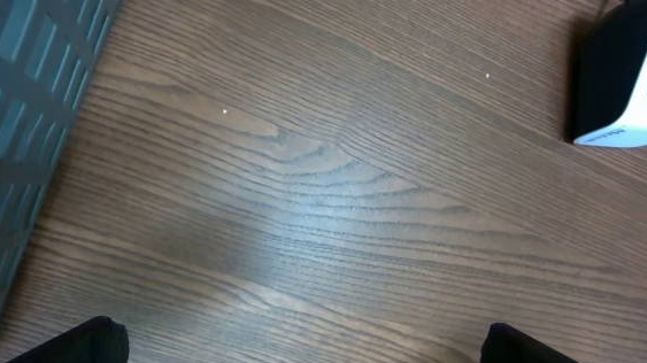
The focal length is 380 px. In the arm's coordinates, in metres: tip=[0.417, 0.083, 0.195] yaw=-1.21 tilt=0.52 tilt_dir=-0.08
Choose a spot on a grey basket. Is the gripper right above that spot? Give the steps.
Grey basket: pixel (17, 47)
Going straight down, the gripper lands at: (238, 252)
Gap right in the picture ≈ -0.092 m
Gap up in the picture ≈ 0.093 m
Picture right, in the arm's axes = (cos(yaw), sin(yaw)) = (cos(-1.21), sin(-1.21)) = (0.353, -0.936)
Picture up, in the arm's axes = (-sin(yaw), cos(yaw)) = (0.936, 0.353)
Move = gap right × picture right + gap up × picture up = -0.092 × (0.353, -0.936) + 0.093 × (0.936, 0.353) = (0.055, 0.119) m
Target = tip + move = (0.417, 0.083) + (0.055, 0.119) = (0.472, 0.202) m
Length of the move = √(0.055² + 0.119²) = 0.131 m
Lined up (within 0.02 m)? 0.131 ≥ 0.02, so no
